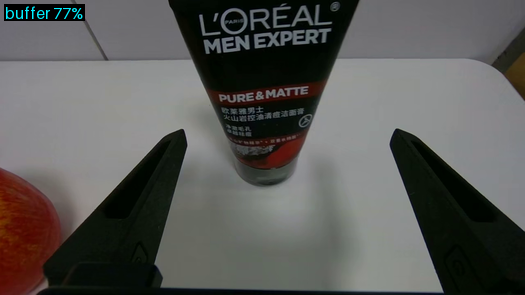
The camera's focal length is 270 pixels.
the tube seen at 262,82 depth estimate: 0.116 m
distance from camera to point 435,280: 0.167 m
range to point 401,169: 0.105 m
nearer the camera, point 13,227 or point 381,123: Point 13,227
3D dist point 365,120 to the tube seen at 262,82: 0.158 m
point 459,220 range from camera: 0.072 m
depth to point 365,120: 0.244 m
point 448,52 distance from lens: 0.275 m
